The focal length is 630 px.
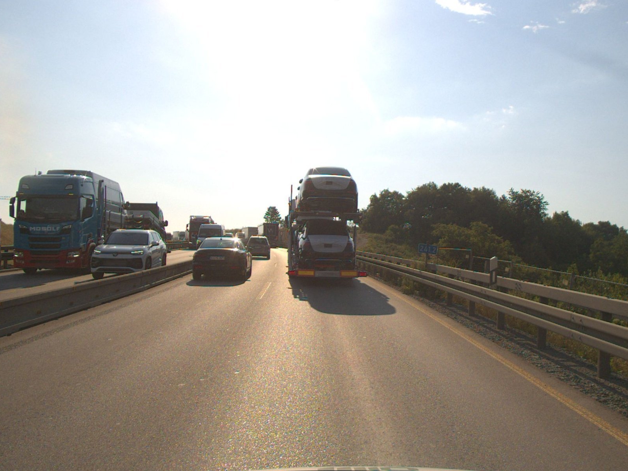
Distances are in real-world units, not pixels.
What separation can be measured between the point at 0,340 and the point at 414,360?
5.92m

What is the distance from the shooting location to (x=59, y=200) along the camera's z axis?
25411mm

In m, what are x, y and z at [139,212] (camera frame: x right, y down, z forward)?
(-10.02, -1.28, 36.77)

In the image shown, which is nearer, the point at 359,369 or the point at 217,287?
the point at 359,369

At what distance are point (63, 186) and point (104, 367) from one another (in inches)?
705

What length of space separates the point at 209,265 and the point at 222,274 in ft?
1.67

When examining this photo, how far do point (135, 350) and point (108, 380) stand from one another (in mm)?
1783

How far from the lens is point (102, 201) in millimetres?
25900

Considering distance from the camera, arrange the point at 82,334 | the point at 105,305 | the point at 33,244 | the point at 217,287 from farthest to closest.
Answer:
the point at 33,244, the point at 217,287, the point at 105,305, the point at 82,334

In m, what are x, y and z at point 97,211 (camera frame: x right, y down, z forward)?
(-8.59, -0.91, 25.39)

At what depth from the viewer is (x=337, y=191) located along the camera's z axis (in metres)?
19.7

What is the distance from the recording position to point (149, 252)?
22273mm

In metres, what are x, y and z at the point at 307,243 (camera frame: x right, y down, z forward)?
(-0.19, 0.25, 19.65)

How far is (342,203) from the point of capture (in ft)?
68.6

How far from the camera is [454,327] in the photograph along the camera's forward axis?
36.4 ft

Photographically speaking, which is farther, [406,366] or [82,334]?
[82,334]

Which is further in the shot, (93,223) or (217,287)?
(93,223)

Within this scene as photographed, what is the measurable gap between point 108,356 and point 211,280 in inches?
536

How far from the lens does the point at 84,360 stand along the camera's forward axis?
7.78 m

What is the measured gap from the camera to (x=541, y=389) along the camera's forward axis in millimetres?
6379

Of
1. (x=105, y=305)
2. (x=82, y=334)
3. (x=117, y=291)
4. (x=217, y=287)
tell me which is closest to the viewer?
(x=82, y=334)

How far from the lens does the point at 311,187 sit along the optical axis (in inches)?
772

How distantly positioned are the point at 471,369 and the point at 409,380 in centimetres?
109
